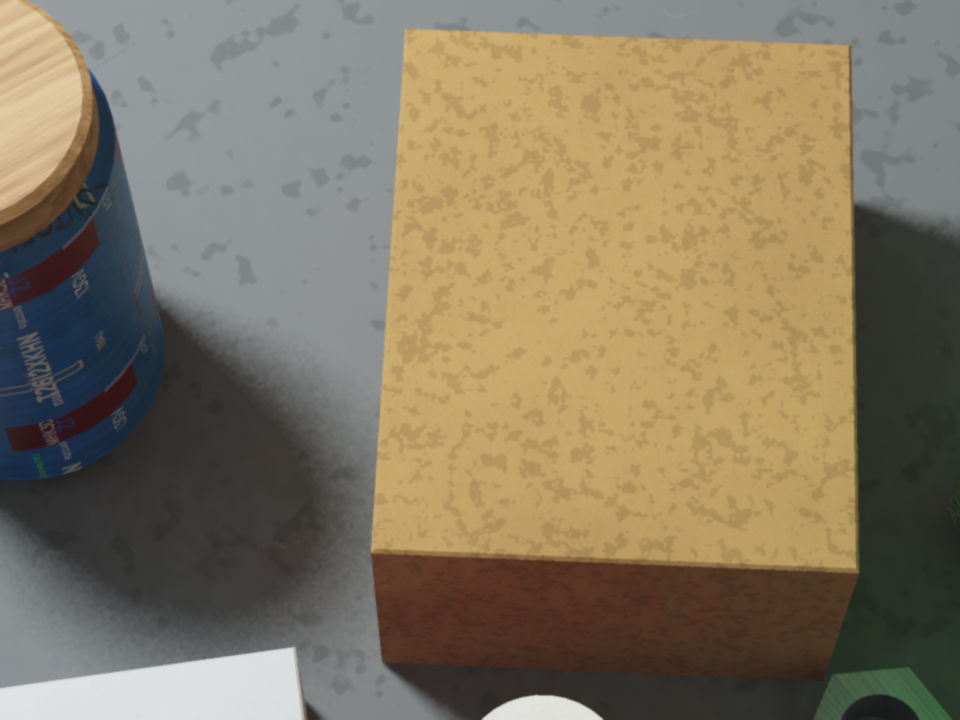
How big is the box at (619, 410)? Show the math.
Real size ≈ 15.5 cm
Edge pixels: (610, 671), (634, 37)
Apparent size = √((634 - 610)² + (671 - 37)²) = 634 px
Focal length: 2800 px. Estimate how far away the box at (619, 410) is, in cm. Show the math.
Depth = focal length · real size / apparent size = 2800 · 15.5 / 634 = 68.5 cm
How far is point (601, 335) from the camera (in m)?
0.645
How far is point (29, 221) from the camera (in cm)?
60.0
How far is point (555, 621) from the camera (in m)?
0.657
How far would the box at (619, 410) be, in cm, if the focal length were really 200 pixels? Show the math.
Depth = focal length · real size / apparent size = 200 · 15.5 / 634 = 4.9 cm
